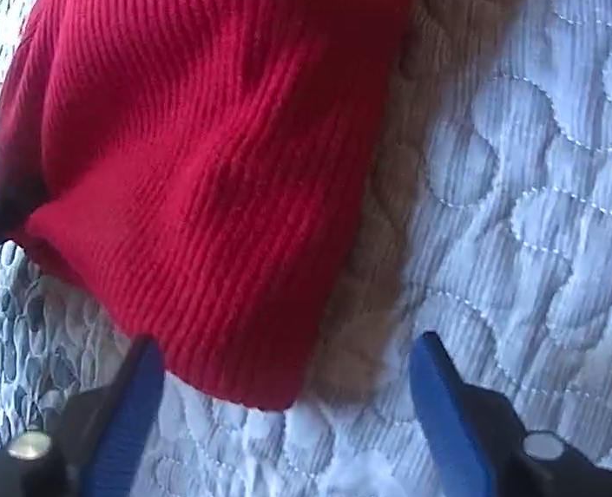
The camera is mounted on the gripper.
Pixel 156,198 is at a depth of 17 cm.
How much farther pixel 434,166 is than pixel 509,442 from the camera: 7 cm.
Relative to the camera, pixel 359,339 sits at a depth of 16 cm.
From where the picture was taken, pixel 314,281 is about 16 cm away.
Measured point to point, pixel 314,281 and pixel 224,81 are 6 cm apart.
The distance from the camera to pixel 224,81 is 15 cm.
Pixel 156,198 lies at a distance from pixel 447,86 of about 10 cm.
In camera coordinates, pixel 447,86 has a depth of 15 cm.
